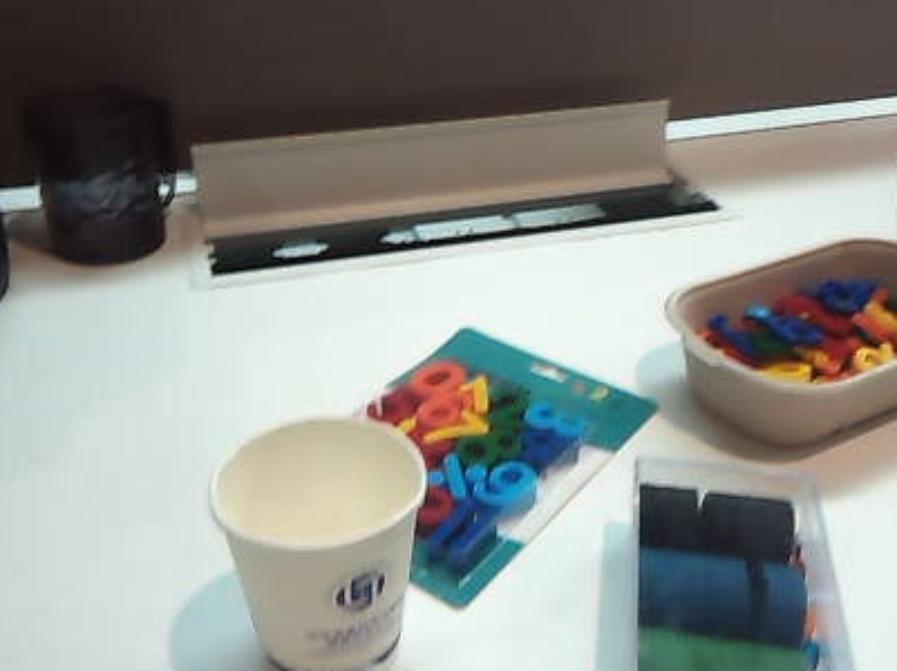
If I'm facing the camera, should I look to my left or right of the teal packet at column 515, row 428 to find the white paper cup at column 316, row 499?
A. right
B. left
A.
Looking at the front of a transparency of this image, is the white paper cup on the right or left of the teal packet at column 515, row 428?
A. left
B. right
A.
